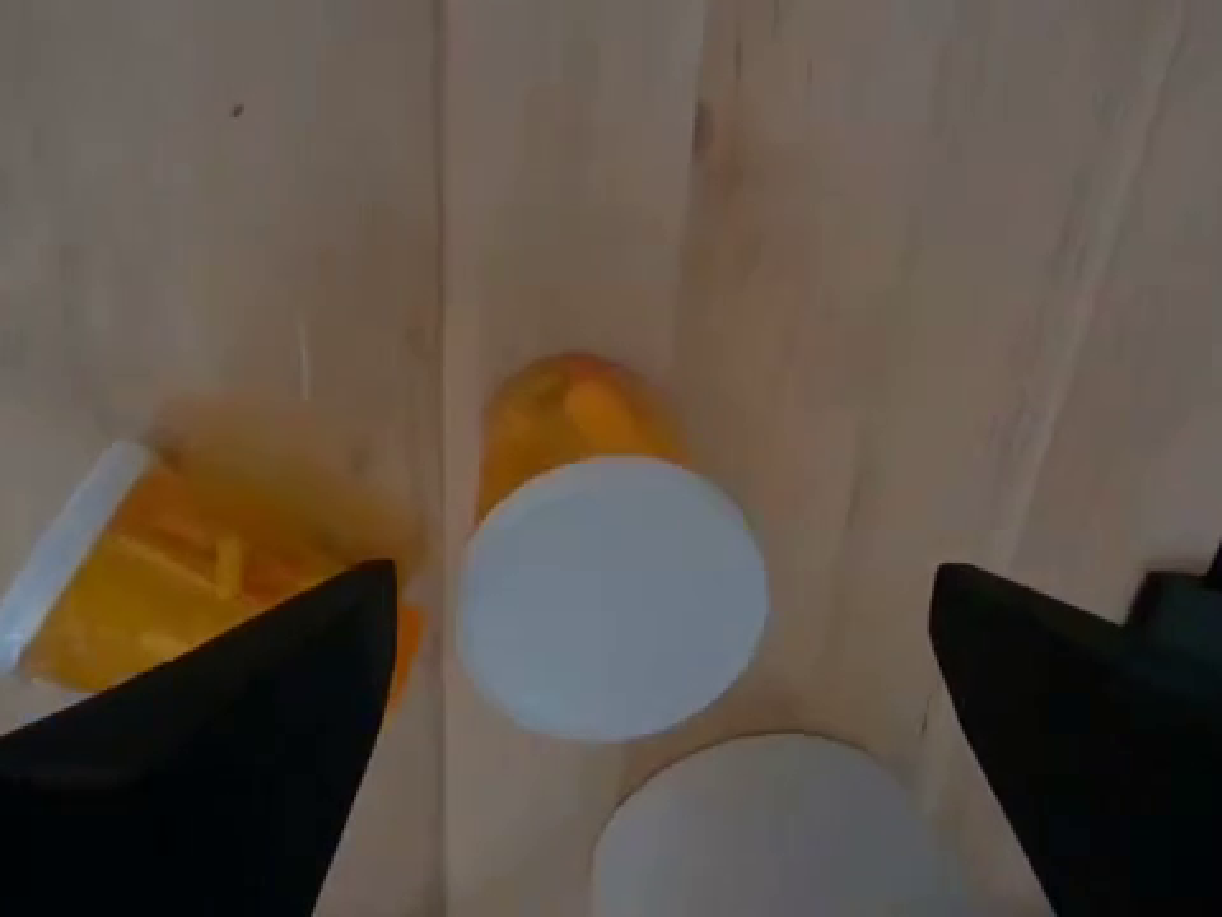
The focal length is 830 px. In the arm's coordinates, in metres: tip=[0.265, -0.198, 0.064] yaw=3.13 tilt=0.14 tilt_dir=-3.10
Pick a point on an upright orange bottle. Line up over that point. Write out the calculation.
Upright orange bottle: pixel (599, 551)
Spot straight below the gripper: (671, 585)
Gap right in the image ≈ -0.010 m
Gap up in the image ≈ 0.005 m
Image right, in the arm's axes = (cos(yaw), sin(yaw)) = (cos(3.13), sin(3.13)) = (-1.000, 0.012)
Image up, in the arm's axes = (-sin(yaw), cos(yaw)) = (-0.012, -1.000)
Move = gap right × image right + gap up × image up = -0.010 × (-1.000, 0.012) + 0.005 × (-0.012, -1.000) = (0.010, -0.005) m
Goal = tip + move = (0.265, -0.198) + (0.010, -0.005) = (0.275, -0.203) m
Distance to move = √(0.010² + (-0.005)²) = 0.011 m
Already lined up (within 0.02 m)? 0.011 < 0.02, so yes
